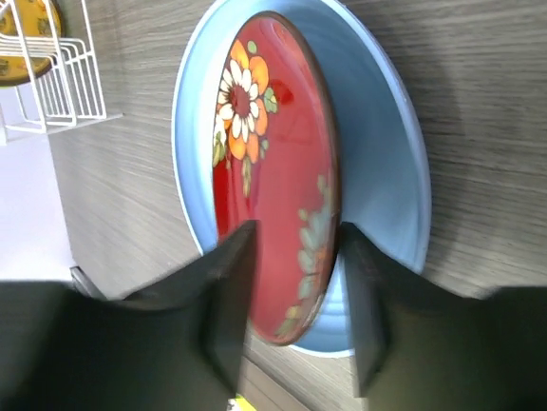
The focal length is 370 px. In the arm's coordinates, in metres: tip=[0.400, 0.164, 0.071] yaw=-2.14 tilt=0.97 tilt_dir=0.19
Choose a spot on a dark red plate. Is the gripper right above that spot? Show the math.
Dark red plate: pixel (275, 135)
Where the gripper would land: (298, 227)
Gap right in the image ~ -0.014 m
Gap up in the image ~ 0.035 m
Image right, in the arm's axes = (cos(yaw), sin(yaw)) = (cos(-2.14), sin(-2.14)) = (-0.539, -0.842)
Image up, in the arm's axes = (-sin(yaw), cos(yaw)) = (0.842, -0.539)
Move = gap right * image right + gap up * image up = -0.014 * (-0.539, -0.842) + 0.035 * (0.842, -0.539) = (0.037, -0.007) m
New position = tip + move = (0.400, 0.164) + (0.037, -0.007) = (0.437, 0.157) m
Length of the move = sqrt(0.037**2 + (-0.007)**2) = 0.038 m
Lined up (within 0.02 m)? 0.038 >= 0.02, so no
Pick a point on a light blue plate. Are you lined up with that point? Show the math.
Light blue plate: pixel (383, 153)
Where the gripper would land: (298, 227)
Gap right in the image ~ 0.013 m
Gap up in the image ~ 0.026 m
Image right, in the arm's axes = (cos(yaw), sin(yaw)) = (cos(-2.14), sin(-2.14)) = (-0.539, -0.842)
Image up, in the arm's axes = (-sin(yaw), cos(yaw)) = (0.842, -0.539)
Move = gap right * image right + gap up * image up = 0.013 * (-0.539, -0.842) + 0.026 * (0.842, -0.539) = (0.015, -0.025) m
New position = tip + move = (0.400, 0.164) + (0.015, -0.025) = (0.415, 0.139) m
Length of the move = sqrt(0.015**2 + (-0.025)**2) = 0.029 m
Lined up (within 0.02 m)? 0.029 >= 0.02, so no
